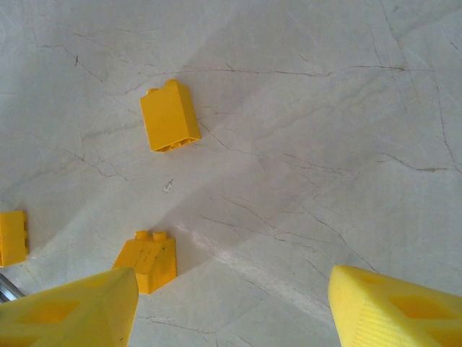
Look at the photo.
Question: To tow the yellow brick seen at [13, 234] farther from the yellow-orange lego seen at [170, 122], which way should the robot drag it, left or right?
Answer: left

Question: If objects in the photo were listed from top to bottom, which of the yellow brick seen at [13, 234] or the yellow-orange lego seen at [170, 122] would come later?
Answer: the yellow brick

Question: If the image is turned a quarter turn counterclockwise, does the yellow brick seen at [13, 234] end up lower or higher than the yellow-orange lego seen at [170, 122]?
Answer: lower

